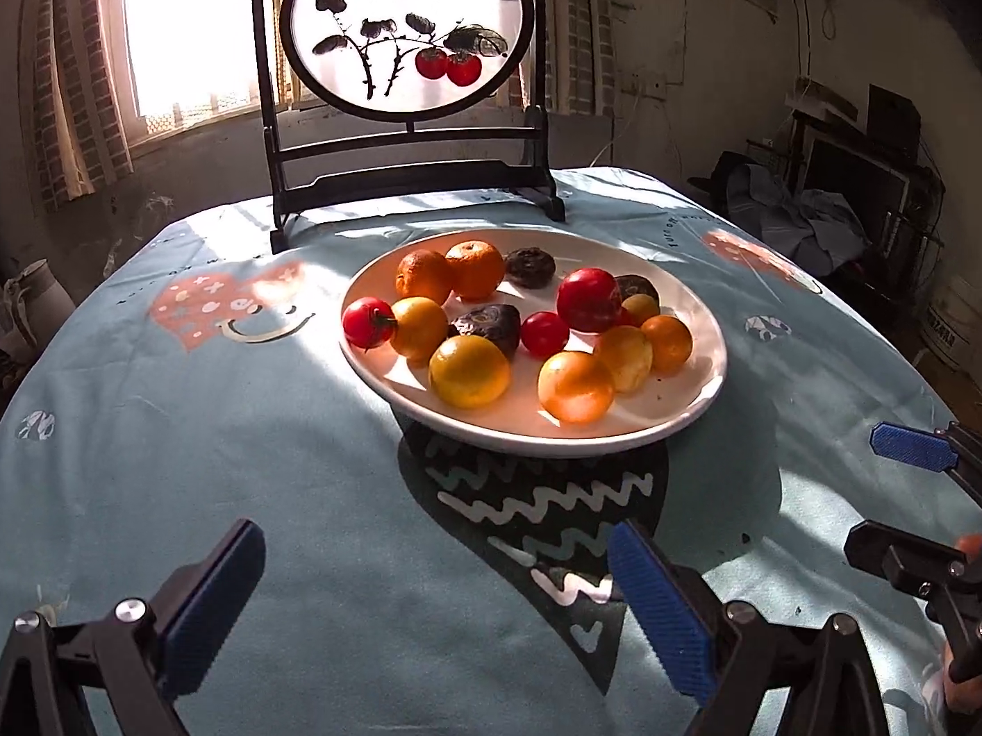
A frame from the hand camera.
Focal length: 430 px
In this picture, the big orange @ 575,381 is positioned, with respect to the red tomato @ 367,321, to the right.
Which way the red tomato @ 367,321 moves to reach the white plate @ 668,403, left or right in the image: right.
